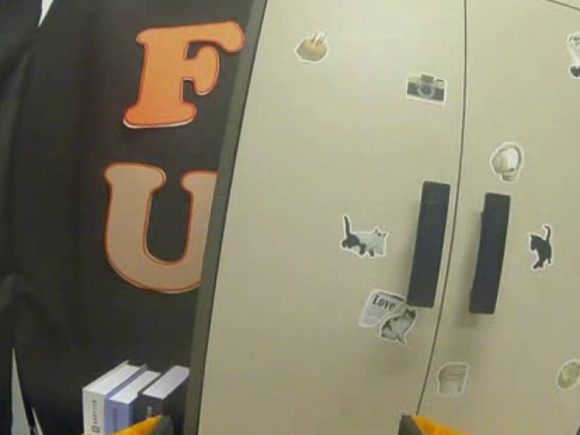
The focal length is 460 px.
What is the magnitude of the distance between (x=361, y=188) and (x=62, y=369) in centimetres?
100.7

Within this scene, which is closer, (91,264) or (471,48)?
(471,48)

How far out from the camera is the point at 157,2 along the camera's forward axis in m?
1.054

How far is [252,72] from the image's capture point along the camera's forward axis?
1.647 feet

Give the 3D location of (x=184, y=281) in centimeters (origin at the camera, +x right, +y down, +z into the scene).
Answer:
(-24.5, 17.0, 101.9)

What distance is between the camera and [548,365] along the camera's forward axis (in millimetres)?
455

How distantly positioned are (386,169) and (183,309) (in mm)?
710

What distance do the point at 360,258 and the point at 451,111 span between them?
222 millimetres

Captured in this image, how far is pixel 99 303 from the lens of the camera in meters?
1.028

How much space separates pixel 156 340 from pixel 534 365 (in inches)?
33.34

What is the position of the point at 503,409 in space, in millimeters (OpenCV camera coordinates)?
(263, 269, 463)

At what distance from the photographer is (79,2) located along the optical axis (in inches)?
41.48

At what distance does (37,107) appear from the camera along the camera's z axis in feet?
3.387

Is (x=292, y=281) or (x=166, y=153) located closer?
(x=292, y=281)

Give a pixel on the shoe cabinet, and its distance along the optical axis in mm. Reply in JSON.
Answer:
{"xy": [414, 218], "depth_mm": 483}

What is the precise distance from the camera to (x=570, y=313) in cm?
45.1

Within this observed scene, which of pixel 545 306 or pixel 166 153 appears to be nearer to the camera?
pixel 545 306

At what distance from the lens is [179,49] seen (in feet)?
3.415
